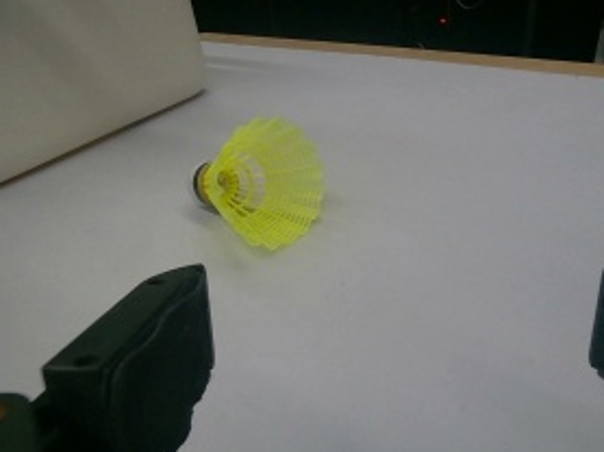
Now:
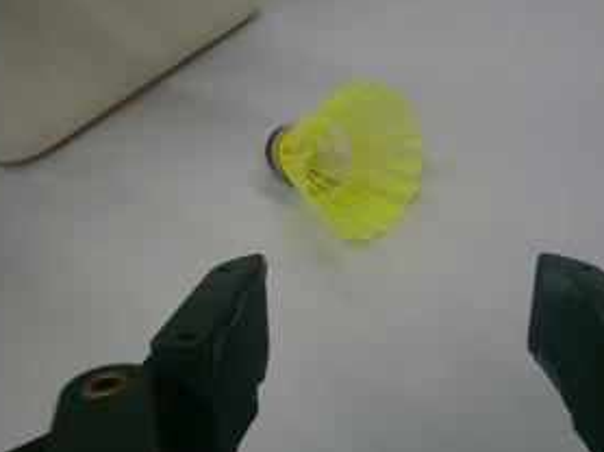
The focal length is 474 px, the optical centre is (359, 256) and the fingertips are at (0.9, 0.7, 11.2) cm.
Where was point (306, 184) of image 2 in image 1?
[228, 210]
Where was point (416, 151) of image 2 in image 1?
[319, 182]
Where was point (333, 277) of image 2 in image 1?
[243, 279]
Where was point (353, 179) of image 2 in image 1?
[267, 206]
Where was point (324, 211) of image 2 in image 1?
[238, 226]
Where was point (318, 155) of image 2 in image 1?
[239, 188]
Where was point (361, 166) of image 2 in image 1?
[275, 196]
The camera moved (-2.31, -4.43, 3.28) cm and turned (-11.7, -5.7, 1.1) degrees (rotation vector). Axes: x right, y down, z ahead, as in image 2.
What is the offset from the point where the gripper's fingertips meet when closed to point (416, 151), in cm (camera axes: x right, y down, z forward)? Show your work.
Match in image 1: (319, 182)
Lens distortion: small
With the camera's turn undone = (319, 182) rotated by (11.7, 5.7, -1.1) degrees = (363, 79)
Parallax in y = 79 - 151 = -72 px
Pixels from centre = 79 - 256 = -177 px
Depth = (focal length * move down - pixels from centre * move ahead) / parallax = (474 * (-4.43) - (-177) * 3.28) / (-72) = (-2099.82 - (-580.56)) / (-72) = -1519.26 / (-72) = 21.1 cm
Right of the camera = (x - centre x) * depth / focal length = (416 - 359) * 21.1 / 474 = 2.5 cm
Down from the camera = (y - centre y) * depth / focal length = (151 - 256) * 21.1 / 474 = -4.7 cm
Offset = (right, down, depth) - fingertips = (2.5, -4.7, 21.1) - (0.9, 0.7, 11.2) = (1.6, -5.4, 9.9) cm
Is that point where the fingertips would close? no
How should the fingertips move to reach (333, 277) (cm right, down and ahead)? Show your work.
Match in image 1: (243, 279)
Lens distortion: small
With the camera's turn undone = (243, 279) rotated by (11.7, 5.7, -1.1) degrees = (291, 184)
Parallax in y = 184 - 277 = -93 px
Pixels from centre = 184 - 256 = -72 px
Depth = (focal length * move down - pixels from centre * move ahead) / parallax = (474 * (-4.43) - (-72) * 3.28) / (-93) = (-2099.82 - (-236.16)) / (-93) = -1863.66 / (-93) = 20.0 cm
Right of the camera = (x - centre x) * depth / focal length = (333 - 359) * 20.0 / 474 = -1.1 cm
Down from the camera = (y - centre y) * depth / focal length = (277 - 256) * 20.0 / 474 = 0.9 cm
Offset = (right, down, depth) - fingertips = (-1.1, 0.9, 20.0) - (0.9, 0.7, 11.2) = (-2.0, 0.2, 8.8) cm
Is that point where the fingertips would close? no
